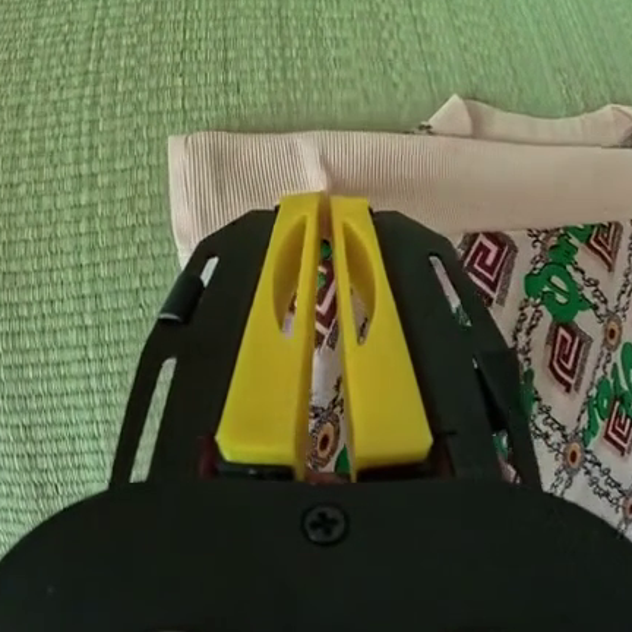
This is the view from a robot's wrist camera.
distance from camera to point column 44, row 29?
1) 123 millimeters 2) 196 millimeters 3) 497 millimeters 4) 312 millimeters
2
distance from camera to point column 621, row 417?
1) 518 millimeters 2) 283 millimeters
2
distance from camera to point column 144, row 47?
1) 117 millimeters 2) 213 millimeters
2
